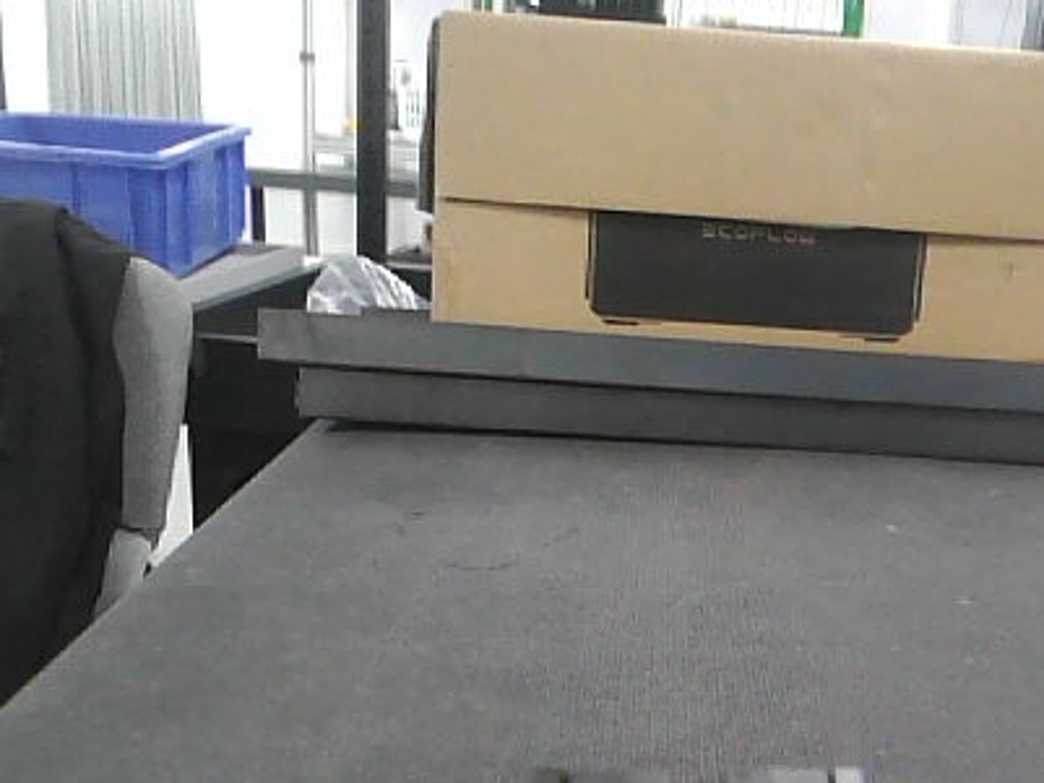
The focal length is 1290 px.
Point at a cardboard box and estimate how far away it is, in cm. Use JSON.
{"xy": [758, 180], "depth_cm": 91.7}
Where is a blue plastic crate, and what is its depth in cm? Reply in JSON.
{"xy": [79, 170], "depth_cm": 152.0}
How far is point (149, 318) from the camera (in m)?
1.141
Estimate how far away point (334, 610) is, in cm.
62.4
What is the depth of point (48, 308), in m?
1.097
